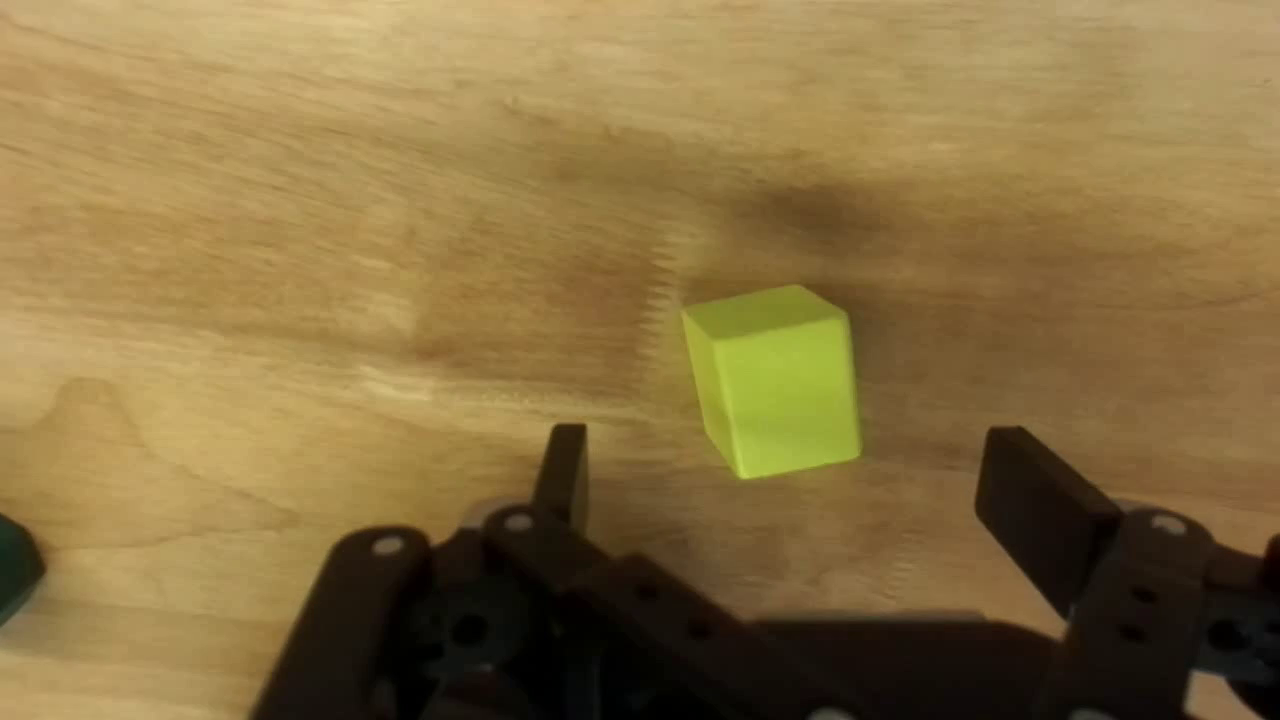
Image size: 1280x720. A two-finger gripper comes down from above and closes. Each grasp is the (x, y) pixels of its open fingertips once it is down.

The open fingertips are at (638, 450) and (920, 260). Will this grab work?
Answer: Yes

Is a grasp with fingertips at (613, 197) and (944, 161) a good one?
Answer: No

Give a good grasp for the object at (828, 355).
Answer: [[663, 373], [872, 326]]

